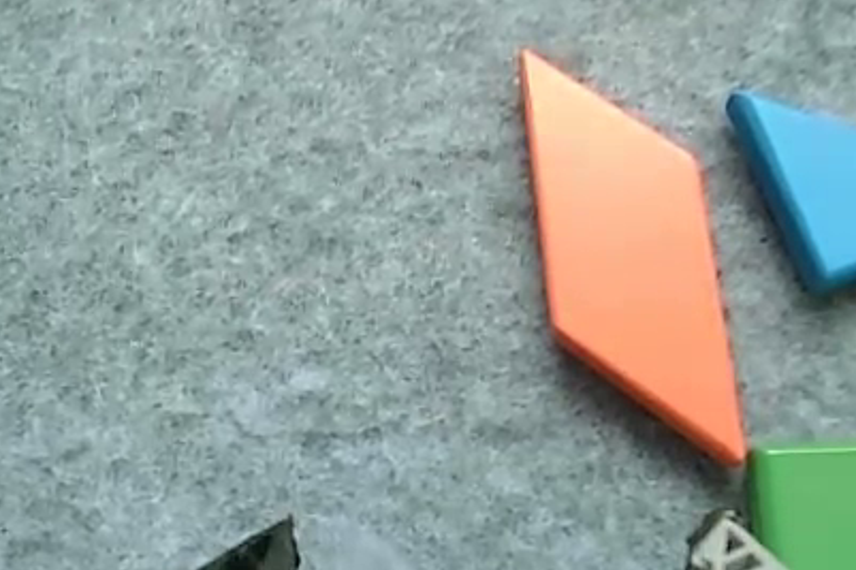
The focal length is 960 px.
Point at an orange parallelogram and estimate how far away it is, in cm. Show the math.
Position in the image: (632, 289)
Endpoints: (544, 273), (712, 244)
Span in the image = √((712 − 544)² + (273 − 244)²) = 170 px
Actual span ≈ 2.5 cm
Depth = focal length × actual span ÷ span in the image = 960 × 2.5 ÷ 170 = 14.1 cm
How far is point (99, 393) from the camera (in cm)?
16.9
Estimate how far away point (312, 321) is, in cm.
16.4
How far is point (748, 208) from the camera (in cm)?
15.5
